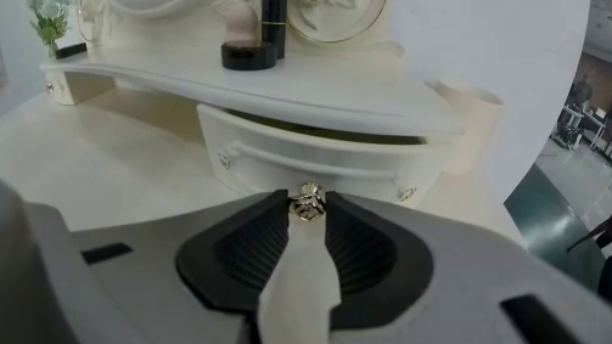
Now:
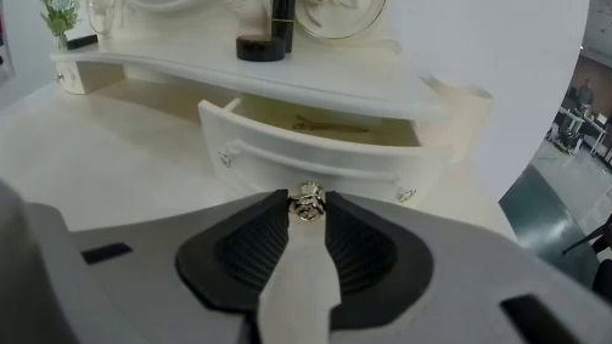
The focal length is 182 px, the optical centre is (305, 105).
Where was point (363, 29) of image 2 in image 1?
[362, 31]
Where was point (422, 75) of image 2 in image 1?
[426, 79]
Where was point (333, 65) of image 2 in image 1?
[331, 71]
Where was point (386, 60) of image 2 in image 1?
[387, 64]
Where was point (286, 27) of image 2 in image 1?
[278, 30]
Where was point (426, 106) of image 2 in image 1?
[439, 119]
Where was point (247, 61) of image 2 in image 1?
[234, 70]
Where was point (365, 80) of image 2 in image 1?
[368, 90]
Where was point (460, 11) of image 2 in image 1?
[464, 10]
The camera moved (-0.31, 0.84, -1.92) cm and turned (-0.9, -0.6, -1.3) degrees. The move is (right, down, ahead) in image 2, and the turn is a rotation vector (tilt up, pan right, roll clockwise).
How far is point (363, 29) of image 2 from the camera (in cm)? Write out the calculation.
In image 1: (362, 31)
Lens distortion: small
With the camera's turn undone = (362, 31) rotated by (0.9, 0.6, 1.3) degrees = (366, 29)
Parallax in x = 366 - 363 = 3 px, too small to triangulate
Depth ≈ 21.3 cm
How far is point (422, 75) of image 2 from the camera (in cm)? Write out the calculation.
In image 1: (426, 79)
Lens distortion: too large to triangulate
Depth ≈ 23.0 cm
